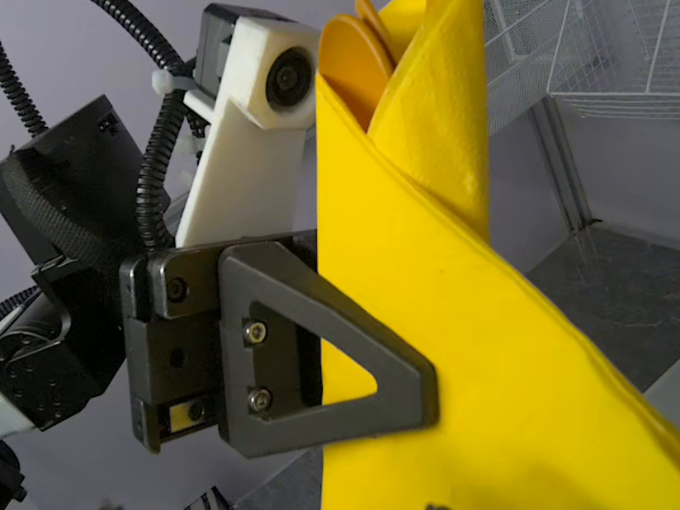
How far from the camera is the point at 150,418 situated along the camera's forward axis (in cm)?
18.6

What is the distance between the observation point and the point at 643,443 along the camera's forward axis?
104 mm

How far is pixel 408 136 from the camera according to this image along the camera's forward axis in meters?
0.142

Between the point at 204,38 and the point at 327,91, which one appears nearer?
the point at 327,91

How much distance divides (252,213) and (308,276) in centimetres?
4.3

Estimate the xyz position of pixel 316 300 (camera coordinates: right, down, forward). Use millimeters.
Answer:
(-8, 12, 164)

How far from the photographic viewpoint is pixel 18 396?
11.42 inches

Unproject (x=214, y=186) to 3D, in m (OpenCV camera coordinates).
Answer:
(-0.045, -0.023, 0.194)

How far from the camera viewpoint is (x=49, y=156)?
22.4 centimetres

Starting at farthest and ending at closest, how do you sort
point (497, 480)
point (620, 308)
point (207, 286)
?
point (620, 308) → point (207, 286) → point (497, 480)

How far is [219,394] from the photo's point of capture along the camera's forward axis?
19.8 centimetres

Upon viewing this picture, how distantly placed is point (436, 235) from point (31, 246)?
21.0cm

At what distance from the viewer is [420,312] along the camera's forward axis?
5.80 inches

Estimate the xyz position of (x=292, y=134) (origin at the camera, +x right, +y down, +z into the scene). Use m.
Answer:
(-0.018, -0.041, 0.199)

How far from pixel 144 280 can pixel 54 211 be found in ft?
0.242

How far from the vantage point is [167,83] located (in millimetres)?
208

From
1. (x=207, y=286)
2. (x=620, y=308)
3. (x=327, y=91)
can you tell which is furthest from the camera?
(x=620, y=308)

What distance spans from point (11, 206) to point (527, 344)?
230mm

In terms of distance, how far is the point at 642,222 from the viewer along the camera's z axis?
35.60 inches

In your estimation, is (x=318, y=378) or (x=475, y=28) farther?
(x=318, y=378)

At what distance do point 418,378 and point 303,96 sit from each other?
0.098 meters

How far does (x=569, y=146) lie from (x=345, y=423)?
0.883 metres

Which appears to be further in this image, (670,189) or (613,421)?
(670,189)
